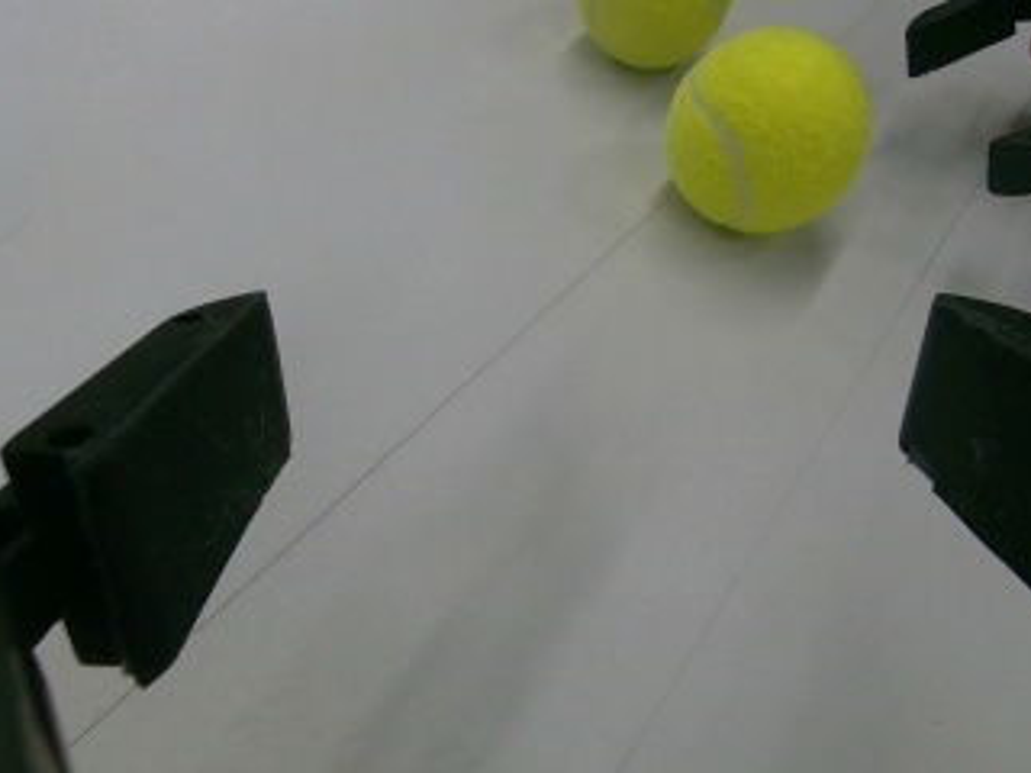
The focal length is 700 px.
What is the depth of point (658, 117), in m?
0.295
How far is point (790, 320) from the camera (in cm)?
23.9
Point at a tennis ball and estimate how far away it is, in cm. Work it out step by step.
Pixel: (765, 120)
Endpoints: (668, 130), (868, 130)
Span in pixels = 868 - 668 = 200 px
Physical span ≈ 6.2 cm
Distance = focal length * physical span / span in pixels = 700 * 6.2 / 200 = 21.7 cm
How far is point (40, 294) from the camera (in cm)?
20.1
